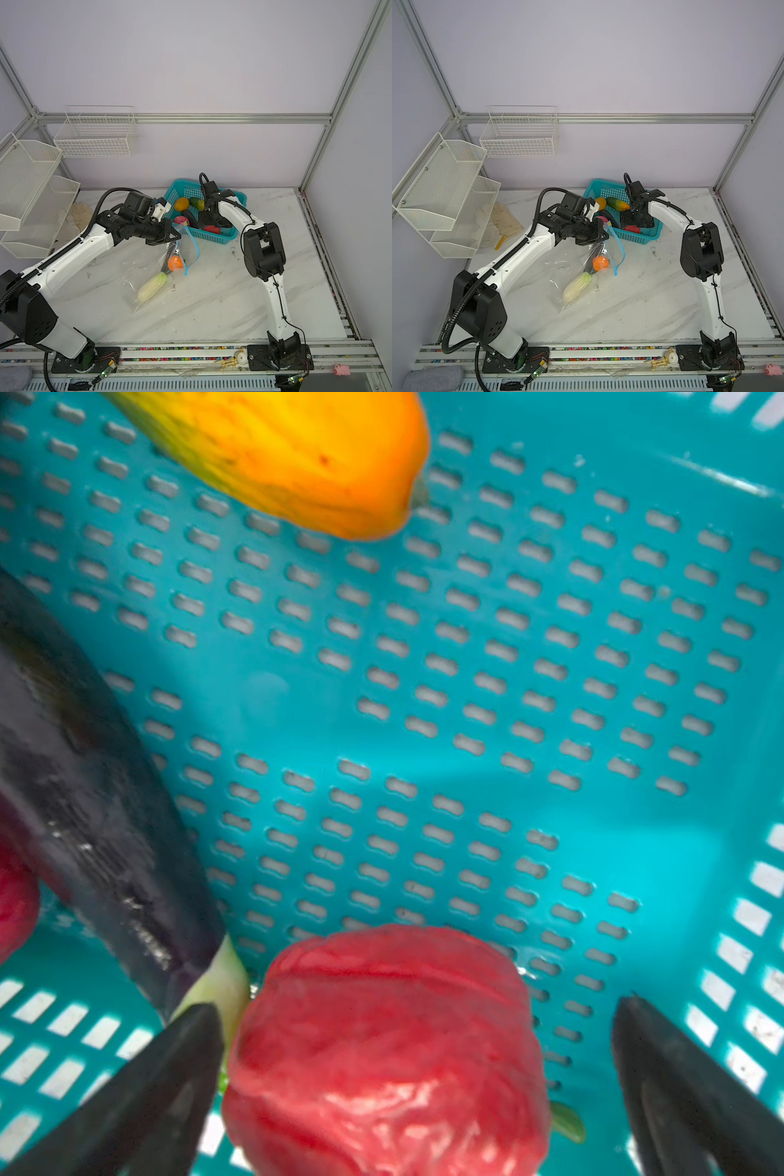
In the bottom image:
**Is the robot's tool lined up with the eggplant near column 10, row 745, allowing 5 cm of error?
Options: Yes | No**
No

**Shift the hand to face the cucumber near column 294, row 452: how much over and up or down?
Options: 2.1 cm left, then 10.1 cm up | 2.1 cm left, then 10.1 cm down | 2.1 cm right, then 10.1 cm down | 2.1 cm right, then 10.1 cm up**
2.1 cm left, then 10.1 cm up

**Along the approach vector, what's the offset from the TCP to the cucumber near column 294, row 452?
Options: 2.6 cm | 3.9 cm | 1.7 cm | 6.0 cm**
3.9 cm

